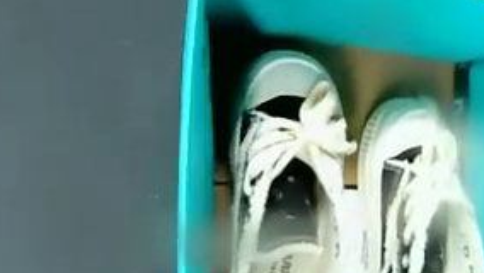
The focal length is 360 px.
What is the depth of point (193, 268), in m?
0.193
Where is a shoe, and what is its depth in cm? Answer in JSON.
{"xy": [288, 151], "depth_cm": 24.0}
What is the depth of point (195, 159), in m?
0.181
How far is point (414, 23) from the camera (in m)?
0.247
